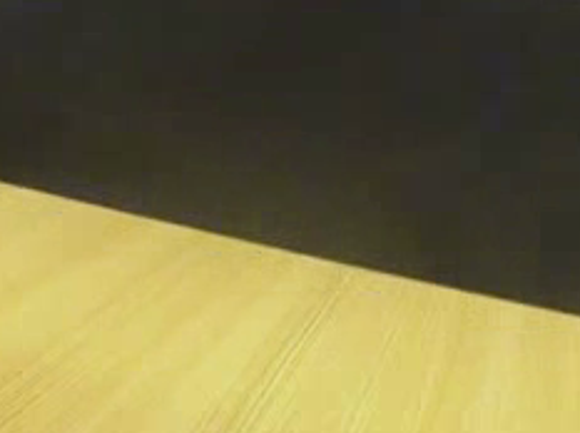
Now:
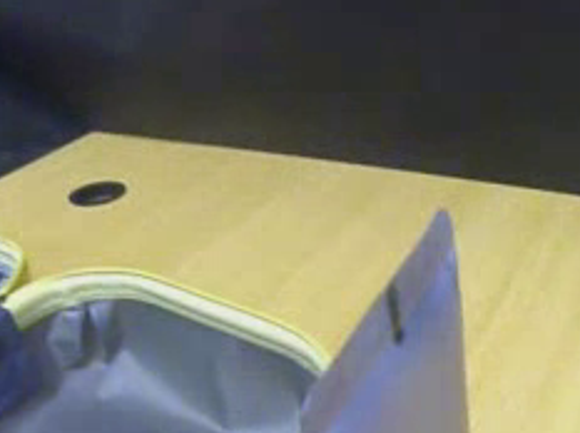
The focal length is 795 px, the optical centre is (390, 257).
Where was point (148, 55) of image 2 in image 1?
out of view
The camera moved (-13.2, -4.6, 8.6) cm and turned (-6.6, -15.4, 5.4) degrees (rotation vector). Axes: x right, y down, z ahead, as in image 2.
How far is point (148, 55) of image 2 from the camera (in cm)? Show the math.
Same point in image 1: out of view, so can't triangulate
Depth ≈ 68.8 cm
